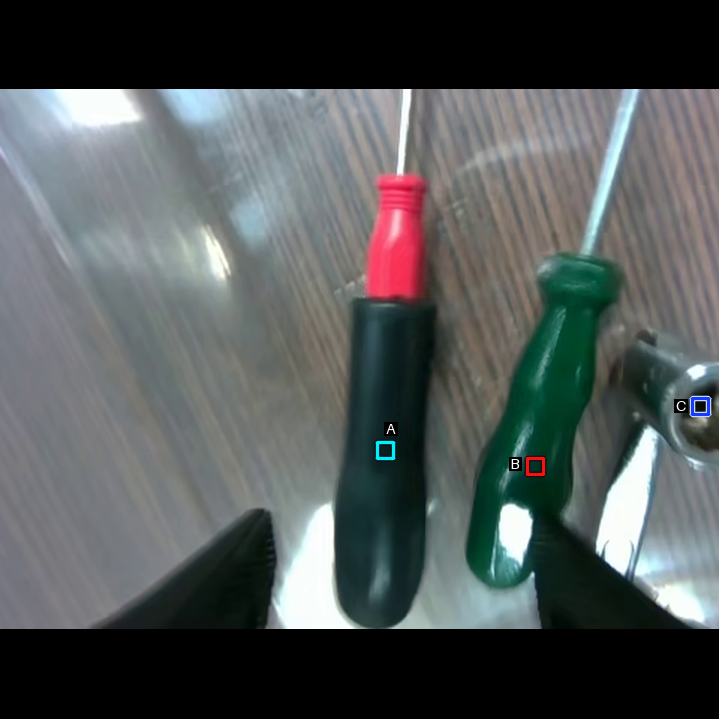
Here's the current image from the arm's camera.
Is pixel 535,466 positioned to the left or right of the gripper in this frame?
Right
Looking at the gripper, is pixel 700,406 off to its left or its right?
Right
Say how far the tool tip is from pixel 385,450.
Around 18 millimeters
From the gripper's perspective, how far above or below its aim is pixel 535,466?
Up: 14 millimeters
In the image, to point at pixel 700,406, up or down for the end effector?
Up
